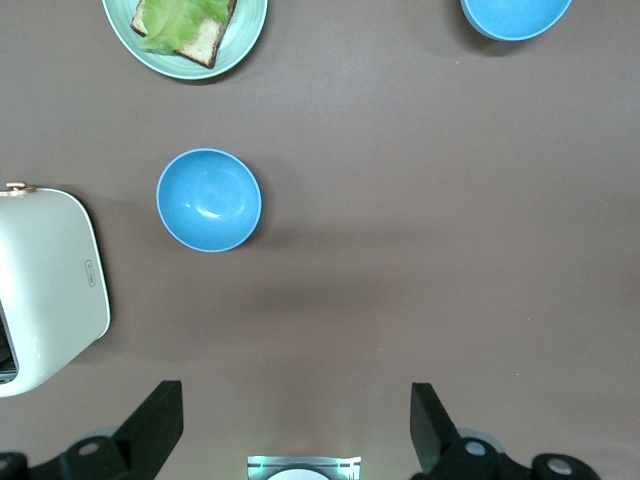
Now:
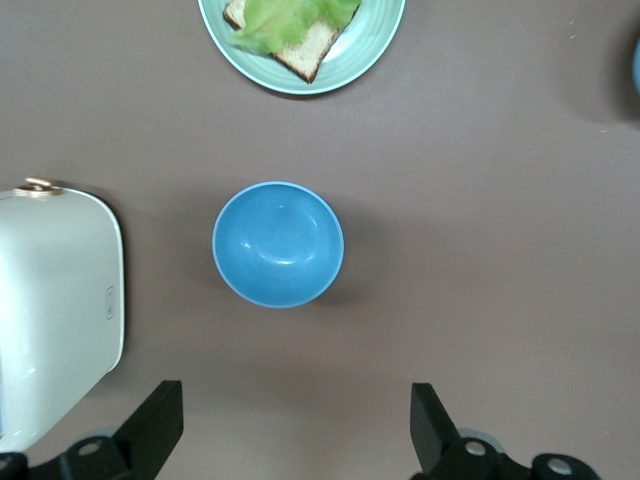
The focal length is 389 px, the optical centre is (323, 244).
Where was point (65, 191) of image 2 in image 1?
[39, 190]
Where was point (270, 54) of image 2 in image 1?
[174, 51]
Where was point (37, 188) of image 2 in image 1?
[15, 189]
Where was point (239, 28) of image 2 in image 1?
[145, 35]
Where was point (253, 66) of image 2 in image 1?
[164, 63]
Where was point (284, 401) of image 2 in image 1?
[251, 337]
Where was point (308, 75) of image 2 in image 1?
[207, 62]
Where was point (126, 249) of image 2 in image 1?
[97, 231]
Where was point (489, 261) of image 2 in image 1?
[391, 187]
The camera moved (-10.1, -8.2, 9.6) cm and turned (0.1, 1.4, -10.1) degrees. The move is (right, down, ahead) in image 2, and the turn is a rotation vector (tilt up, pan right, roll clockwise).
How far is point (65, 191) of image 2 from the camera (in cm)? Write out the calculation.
Same point in image 1: (39, 190)
Lens distortion: small
Without the rotation = (39, 190) rotated by (-0.1, -1.4, 10.1) degrees = (38, 139)
Parallax in y = 139 - 191 = -52 px
Pixels from centre = 139 - 244 = -105 px
Depth = (focal length · move down - pixels from centre · move ahead) / parallax = (389 · (-8.2) - (-105) · 9.6) / (-52) = (-3189.8 - (-1008)) / (-52) = -2181.8 / (-52) = 42.0 cm
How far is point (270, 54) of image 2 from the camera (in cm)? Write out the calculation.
Same point in image 1: (174, 51)
Lens distortion: small
Without the rotation = (174, 51) rotated by (-0.1, -1.4, 10.1) degrees = (200, 26)
Parallax in x = 200 - 270 = -70 px
Pixels from centre = 200 - 323 = -123 px
Depth = (focal length · move right - pixels from centre · move ahead) / parallax = (389 · (-10.1) - (-123) · 9.6) / (-70) = (-3928.9 - (-1180.8)) / (-70) = -2748.1 / (-70) = 39.3 cm
